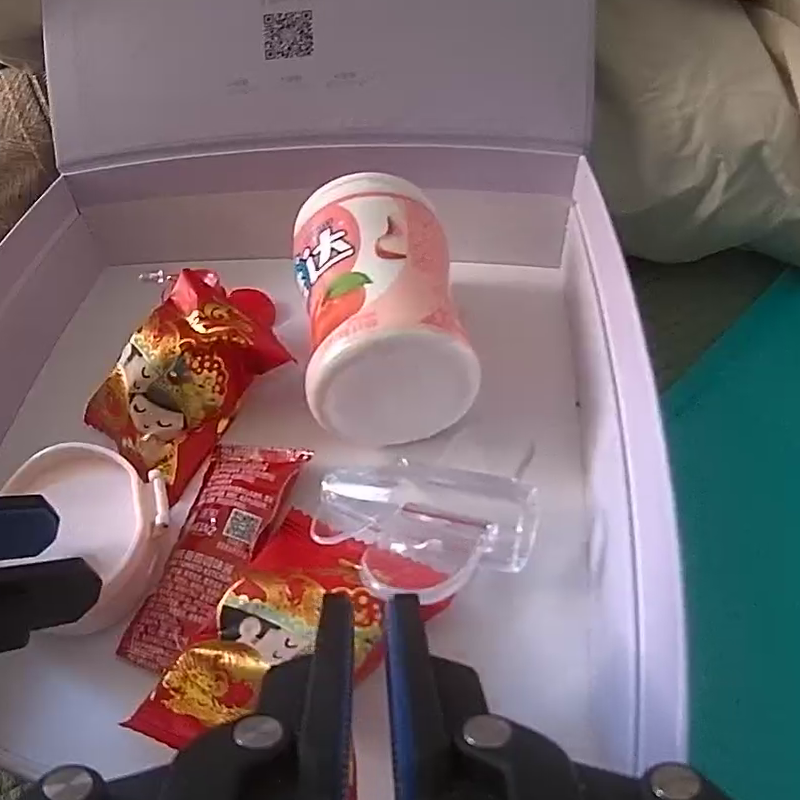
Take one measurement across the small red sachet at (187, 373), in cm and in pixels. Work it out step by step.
Real span ≈ 4.1 cm
Edges: (136, 331), (235, 412)
Span in pixels = √((235 - 136)² + (412 - 331)²) = 128 px
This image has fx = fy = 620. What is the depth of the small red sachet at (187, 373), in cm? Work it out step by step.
Distance = focal length × real span / span in pixels = 620 × 4.1 / 128 = 19.9 cm
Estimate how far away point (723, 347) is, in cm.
21.2
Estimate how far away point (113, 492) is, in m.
0.167
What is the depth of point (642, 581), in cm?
11.9
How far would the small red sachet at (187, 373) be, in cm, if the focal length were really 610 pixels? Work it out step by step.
Distance = focal length × real span / span in pixels = 610 × 4.1 / 128 = 19.5 cm
